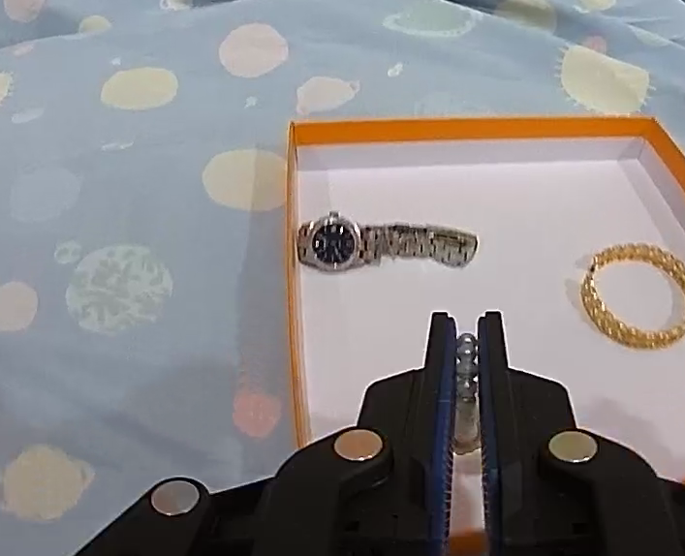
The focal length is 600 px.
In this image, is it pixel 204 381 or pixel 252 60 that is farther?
pixel 252 60

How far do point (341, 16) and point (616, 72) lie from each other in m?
0.20

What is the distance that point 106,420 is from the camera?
0.710 ft

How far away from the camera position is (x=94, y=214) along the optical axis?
0.933ft

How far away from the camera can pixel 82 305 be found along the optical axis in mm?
250

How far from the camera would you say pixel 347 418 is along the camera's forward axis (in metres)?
0.22

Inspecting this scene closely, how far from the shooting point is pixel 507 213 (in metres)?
0.29

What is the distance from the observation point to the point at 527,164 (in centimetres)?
31.1

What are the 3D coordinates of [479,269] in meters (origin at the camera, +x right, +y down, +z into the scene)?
(0.061, -0.003, 0.265)

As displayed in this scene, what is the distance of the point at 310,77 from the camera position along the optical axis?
1.178 feet

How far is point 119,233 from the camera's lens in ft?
0.91

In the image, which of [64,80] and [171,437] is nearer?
[171,437]

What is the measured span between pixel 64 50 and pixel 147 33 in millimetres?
67

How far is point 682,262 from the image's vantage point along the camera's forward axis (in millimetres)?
264

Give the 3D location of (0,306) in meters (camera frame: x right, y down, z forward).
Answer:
(-0.161, 0.020, 0.247)

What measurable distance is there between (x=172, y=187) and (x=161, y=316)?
79 millimetres

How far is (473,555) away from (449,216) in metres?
0.16

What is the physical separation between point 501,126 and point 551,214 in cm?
5.4

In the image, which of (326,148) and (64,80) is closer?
(326,148)

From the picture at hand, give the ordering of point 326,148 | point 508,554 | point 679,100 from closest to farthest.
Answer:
point 508,554
point 326,148
point 679,100

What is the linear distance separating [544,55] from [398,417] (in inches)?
13.92

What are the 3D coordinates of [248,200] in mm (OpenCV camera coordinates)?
(-47, -37, 291)

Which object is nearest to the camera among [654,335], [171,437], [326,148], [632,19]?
[171,437]
